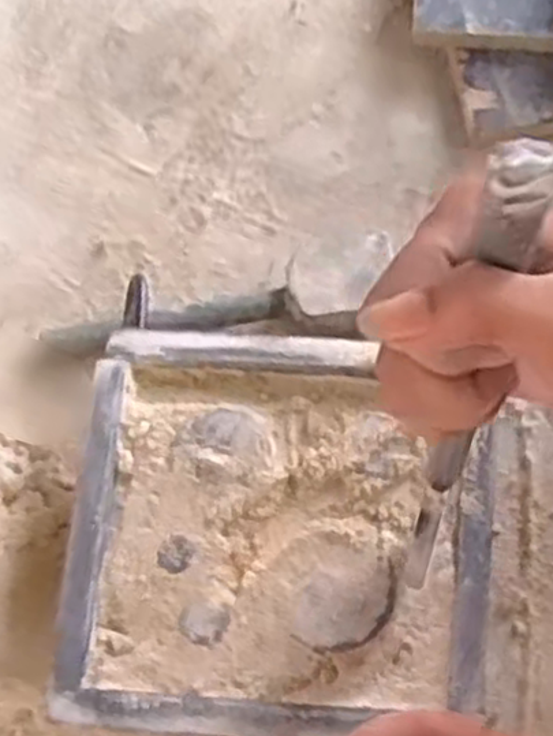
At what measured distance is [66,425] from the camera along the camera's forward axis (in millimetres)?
708

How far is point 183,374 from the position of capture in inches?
23.63

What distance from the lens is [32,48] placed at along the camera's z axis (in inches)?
32.43

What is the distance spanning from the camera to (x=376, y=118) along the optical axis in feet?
2.52

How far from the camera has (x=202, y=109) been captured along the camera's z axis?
795mm

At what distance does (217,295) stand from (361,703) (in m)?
0.34

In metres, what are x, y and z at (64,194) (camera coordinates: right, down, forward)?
(-0.156, -0.123, 0.783)

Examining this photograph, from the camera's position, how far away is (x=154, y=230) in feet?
2.51

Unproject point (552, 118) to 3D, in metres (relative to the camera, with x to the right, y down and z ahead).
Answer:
(0.204, -0.178, 0.728)

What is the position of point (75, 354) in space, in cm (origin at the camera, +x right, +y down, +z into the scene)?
(-13.9, -0.5, 70.6)

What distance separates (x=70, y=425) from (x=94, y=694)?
237mm

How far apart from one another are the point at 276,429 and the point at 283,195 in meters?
0.25

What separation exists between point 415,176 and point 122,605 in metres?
0.39

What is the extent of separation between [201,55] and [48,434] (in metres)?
0.32

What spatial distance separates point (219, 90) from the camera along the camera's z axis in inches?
31.39

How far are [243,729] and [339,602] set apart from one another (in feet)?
0.29

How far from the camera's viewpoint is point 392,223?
73.2cm

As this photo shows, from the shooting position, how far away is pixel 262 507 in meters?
0.56
